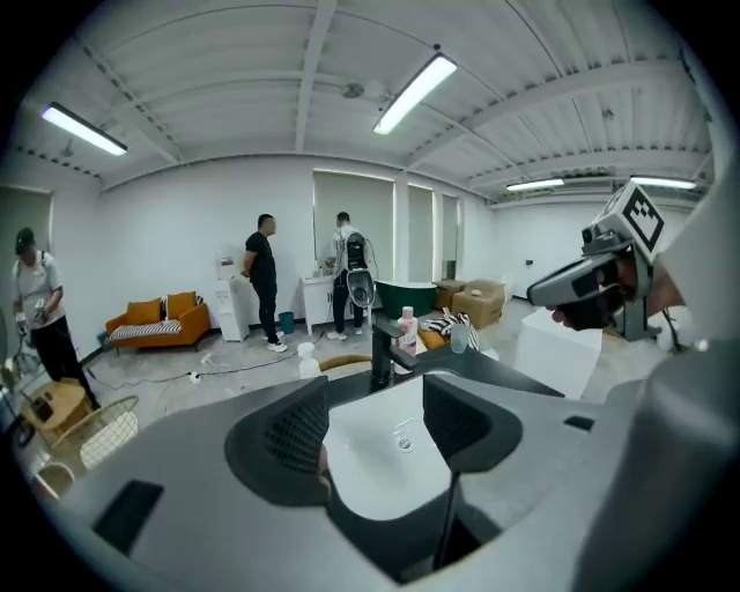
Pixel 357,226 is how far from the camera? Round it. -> 282 cm
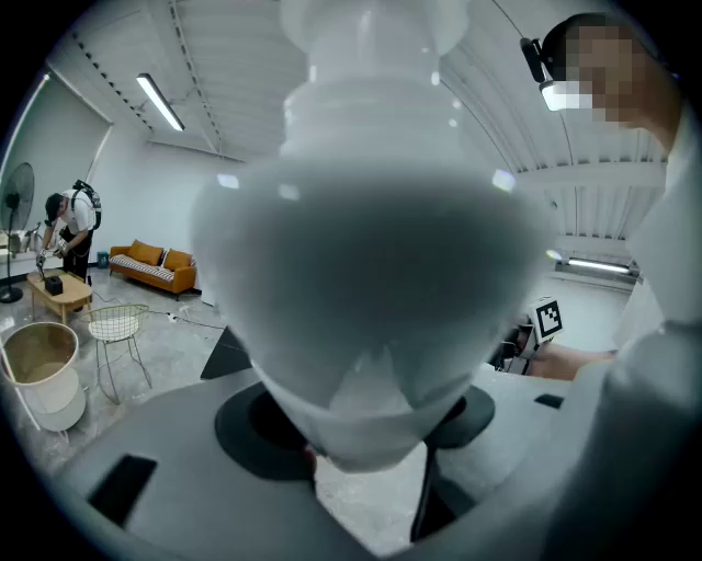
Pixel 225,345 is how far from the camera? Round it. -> 62 cm
